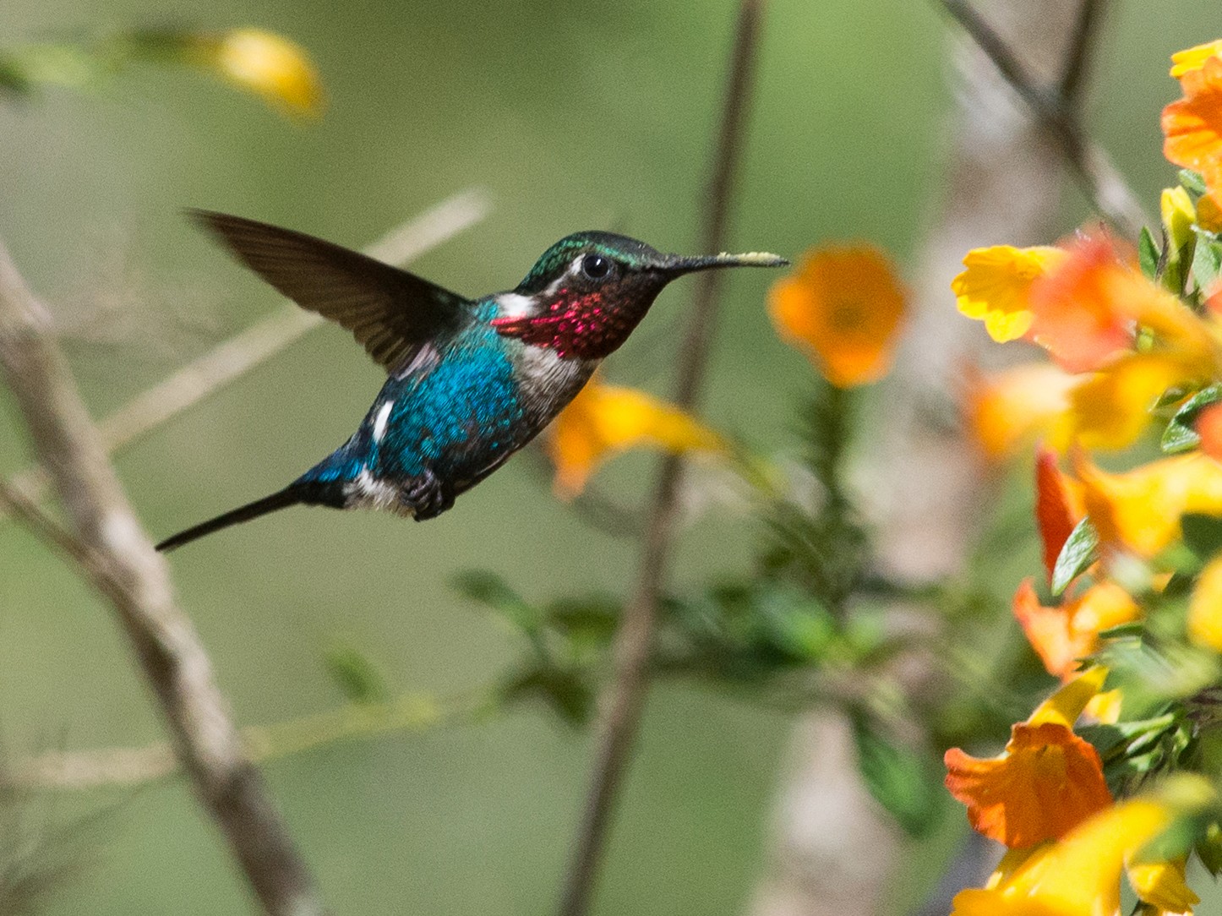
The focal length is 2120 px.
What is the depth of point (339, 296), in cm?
25.1
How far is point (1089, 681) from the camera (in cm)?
22.1
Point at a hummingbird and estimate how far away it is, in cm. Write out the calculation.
Location: (450, 357)
Endpoints: (156, 547), (782, 259)
Apparent span = √((782 - 156)² + (547 - 259)²) = 689 px
Physical span ≈ 7.8 cm
Depth = focal length × physical span / apparent span = 2120 × 7.8 / 689 = 24.0 cm
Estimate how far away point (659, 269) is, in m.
0.218
